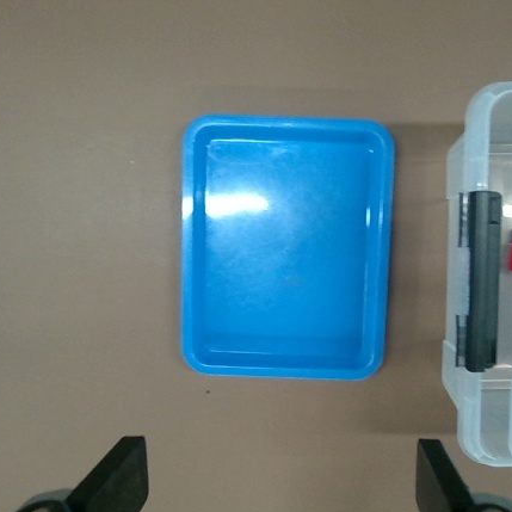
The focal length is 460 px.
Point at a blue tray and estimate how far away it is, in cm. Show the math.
Location: (287, 246)
Edge pixels: (280, 376), (290, 118)
Size in the image = sqrt((290 - 280)**2 + (376 - 118)**2) = 258 px
Actual size ~ 33.1 cm
Distance from the camera = focal length * actual size / size in the image = 460 * 33.1 / 258 = 59.0 cm
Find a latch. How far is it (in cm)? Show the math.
Location: (477, 282)
Edge pixels: (475, 372), (481, 191)
Size in the image = sqrt((481 - 475)**2 + (372 - 191)**2) = 181 px
Actual size ~ 17.7 cm
Distance from the camera = focal length * actual size / size in the image = 460 * 17.7 / 181 = 45.0 cm
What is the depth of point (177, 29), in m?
0.585
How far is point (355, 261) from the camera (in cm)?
62.0
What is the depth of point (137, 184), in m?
0.607
